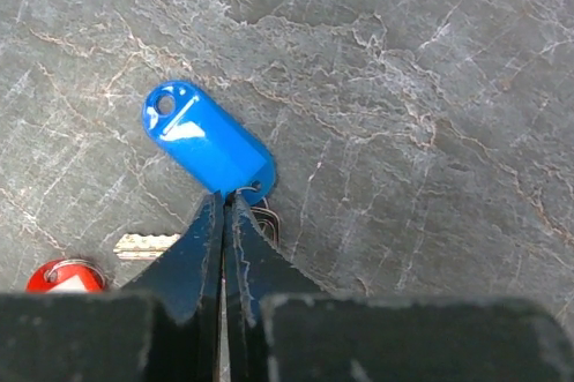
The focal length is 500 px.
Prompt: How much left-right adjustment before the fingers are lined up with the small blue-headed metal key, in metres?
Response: 0.010 m left or so.

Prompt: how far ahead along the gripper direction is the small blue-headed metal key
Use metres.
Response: The small blue-headed metal key: 0.018 m.

